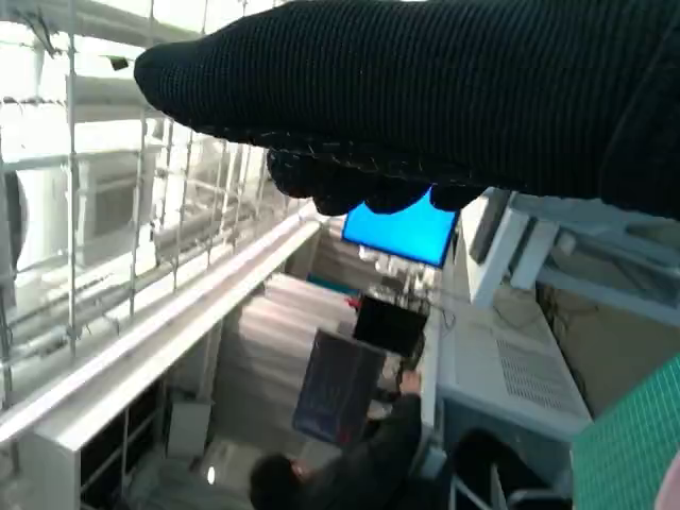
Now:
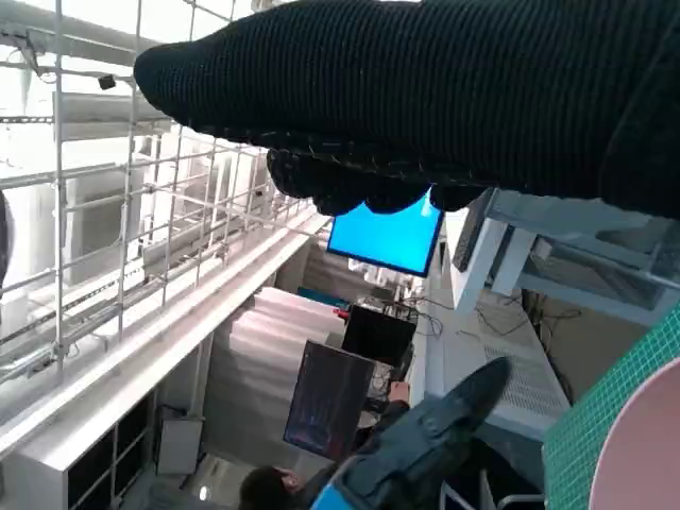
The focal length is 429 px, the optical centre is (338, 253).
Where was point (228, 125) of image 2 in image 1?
on the gripper
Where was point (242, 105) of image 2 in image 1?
on the gripper
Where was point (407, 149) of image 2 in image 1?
on the gripper
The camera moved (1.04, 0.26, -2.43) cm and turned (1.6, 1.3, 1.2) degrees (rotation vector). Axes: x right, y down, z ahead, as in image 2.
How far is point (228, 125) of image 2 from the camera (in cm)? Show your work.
Same point in image 1: it moves with the camera, so can't triangulate
Estimated depth ≈ 7.9 cm
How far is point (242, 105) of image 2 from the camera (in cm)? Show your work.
Same point in image 1: it moves with the camera, so can't triangulate
Estimated depth ≈ 7.6 cm
